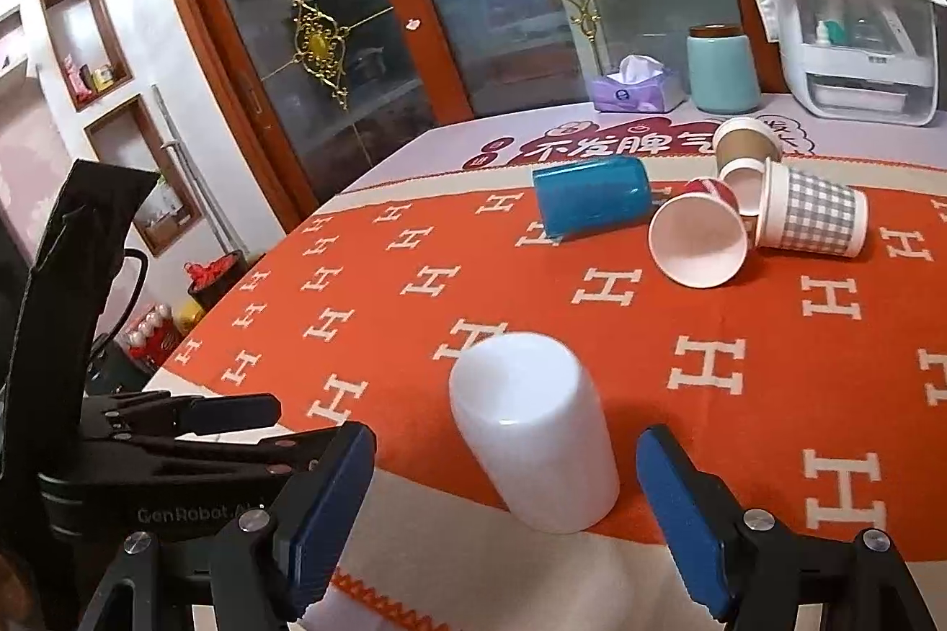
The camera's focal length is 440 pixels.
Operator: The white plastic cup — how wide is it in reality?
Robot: about 2.4 in
